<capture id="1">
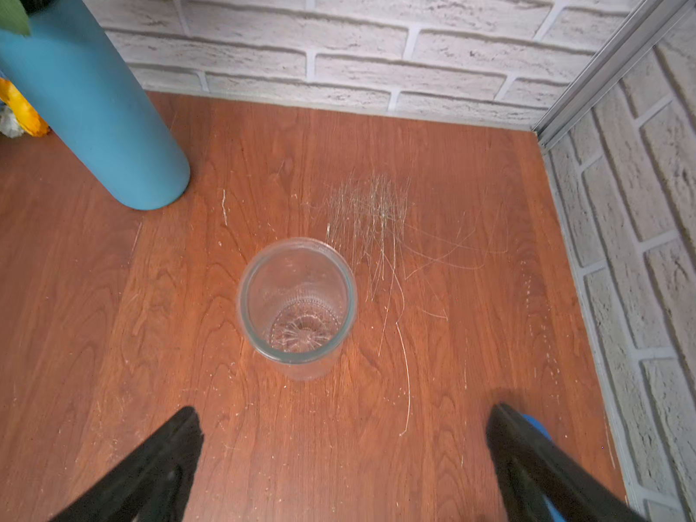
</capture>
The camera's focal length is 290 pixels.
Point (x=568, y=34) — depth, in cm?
Approx. 40.1 centimeters.
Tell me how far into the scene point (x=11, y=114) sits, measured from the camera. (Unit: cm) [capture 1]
Approx. 37.7 centimeters.
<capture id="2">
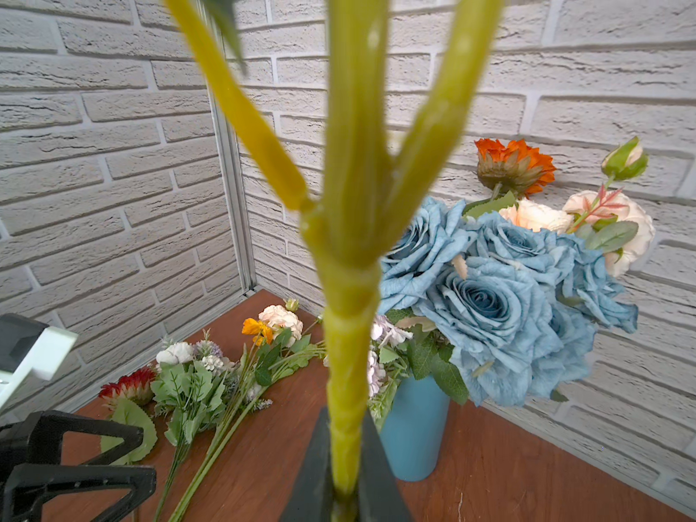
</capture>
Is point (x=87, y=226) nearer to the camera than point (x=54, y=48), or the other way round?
Point (x=54, y=48).
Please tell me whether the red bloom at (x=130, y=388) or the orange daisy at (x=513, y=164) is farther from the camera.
The red bloom.
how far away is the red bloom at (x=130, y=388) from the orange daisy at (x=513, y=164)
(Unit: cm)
Approx. 66.4 centimeters.
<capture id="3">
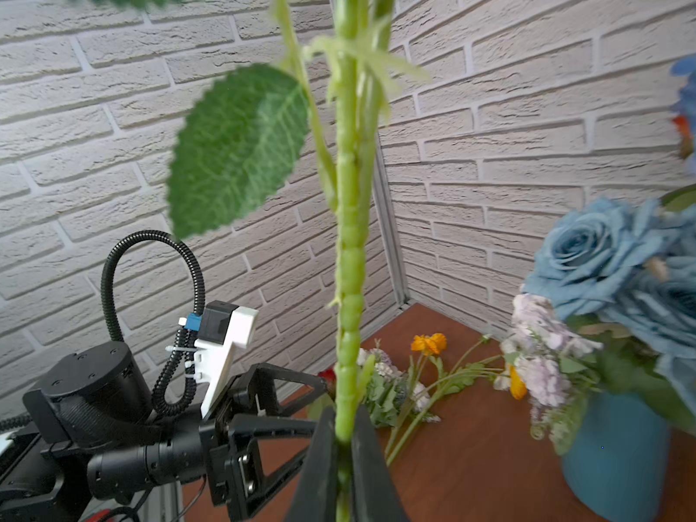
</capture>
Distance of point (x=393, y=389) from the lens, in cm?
Approx. 58.0 centimeters.
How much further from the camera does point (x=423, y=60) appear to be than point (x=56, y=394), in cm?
Approx. 37.4 centimeters.
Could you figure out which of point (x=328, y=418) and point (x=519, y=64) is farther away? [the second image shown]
Point (x=519, y=64).
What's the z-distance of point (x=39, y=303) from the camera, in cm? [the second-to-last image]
Approx. 50.1 centimeters.
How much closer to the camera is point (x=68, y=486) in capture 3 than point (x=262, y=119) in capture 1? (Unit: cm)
21.4 centimeters.
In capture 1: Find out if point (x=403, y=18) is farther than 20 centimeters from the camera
Yes.
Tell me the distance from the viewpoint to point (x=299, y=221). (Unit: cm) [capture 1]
Approx. 40.2 centimeters.
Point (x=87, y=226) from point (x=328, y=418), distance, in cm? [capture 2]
Approx. 65.7 centimeters.
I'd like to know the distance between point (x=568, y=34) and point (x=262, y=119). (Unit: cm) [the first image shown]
Approx. 44.7 centimeters.
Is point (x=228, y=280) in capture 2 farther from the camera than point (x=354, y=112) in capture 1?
Yes.
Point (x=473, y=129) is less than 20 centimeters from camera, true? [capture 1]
No.
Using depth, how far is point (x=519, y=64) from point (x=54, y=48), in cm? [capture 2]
Approx. 66.4 centimeters.
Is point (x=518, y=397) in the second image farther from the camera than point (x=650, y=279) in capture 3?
Yes.
